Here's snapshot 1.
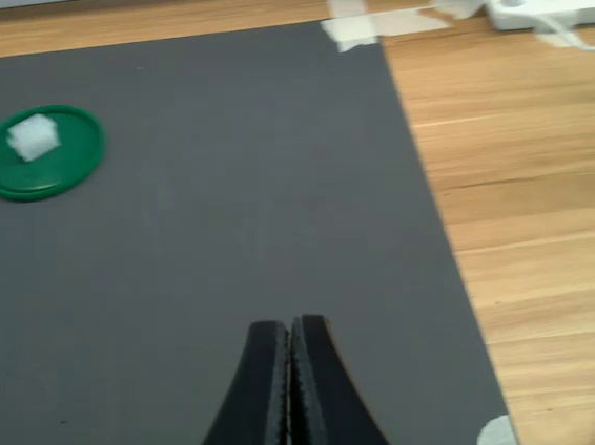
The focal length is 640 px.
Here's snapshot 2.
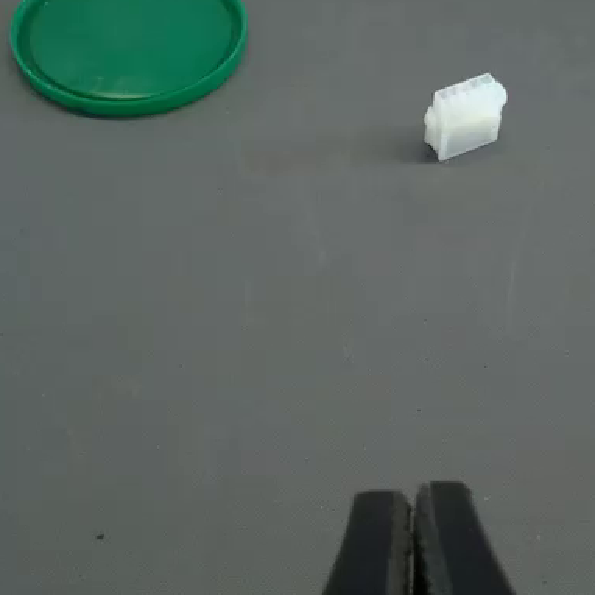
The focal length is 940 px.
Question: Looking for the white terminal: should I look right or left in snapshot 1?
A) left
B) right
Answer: A)

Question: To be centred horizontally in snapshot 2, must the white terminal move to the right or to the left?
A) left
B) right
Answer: A)

